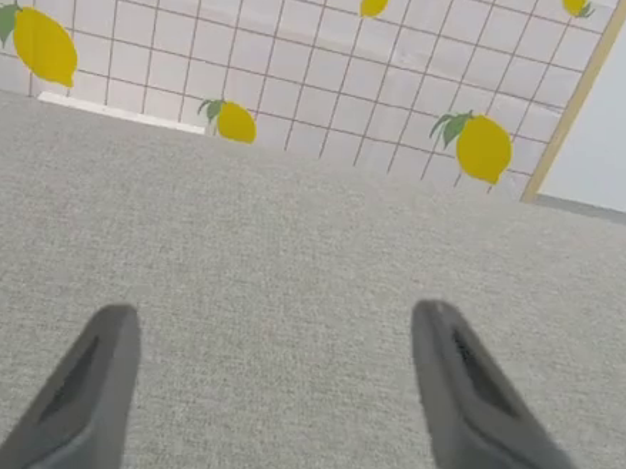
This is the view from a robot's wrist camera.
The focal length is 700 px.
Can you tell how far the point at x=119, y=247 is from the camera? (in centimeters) 28 cm
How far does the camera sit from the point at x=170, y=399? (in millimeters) 221 mm
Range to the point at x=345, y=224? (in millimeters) 353 mm
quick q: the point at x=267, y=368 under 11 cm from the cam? no
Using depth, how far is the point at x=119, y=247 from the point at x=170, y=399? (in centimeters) 9 cm
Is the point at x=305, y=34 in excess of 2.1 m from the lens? no
